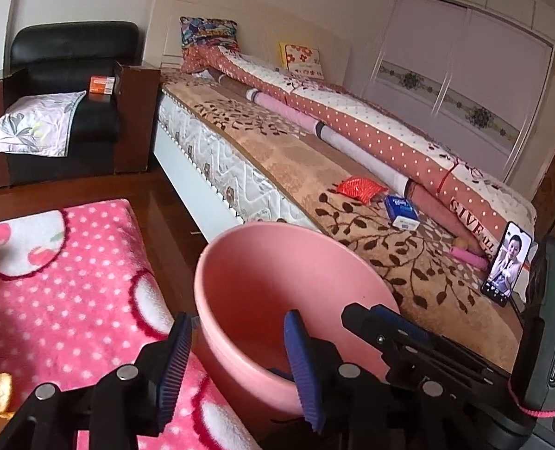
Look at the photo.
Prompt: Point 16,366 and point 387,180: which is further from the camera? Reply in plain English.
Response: The more distant is point 387,180.

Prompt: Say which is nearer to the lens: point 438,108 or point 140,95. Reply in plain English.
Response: Point 140,95 is closer.

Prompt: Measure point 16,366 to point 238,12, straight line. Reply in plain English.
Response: It's about 2.105 m.

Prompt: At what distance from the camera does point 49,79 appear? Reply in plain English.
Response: It's roughly 1.006 m from the lens.

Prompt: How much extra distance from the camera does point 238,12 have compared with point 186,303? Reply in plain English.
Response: That's about 0.693 m.

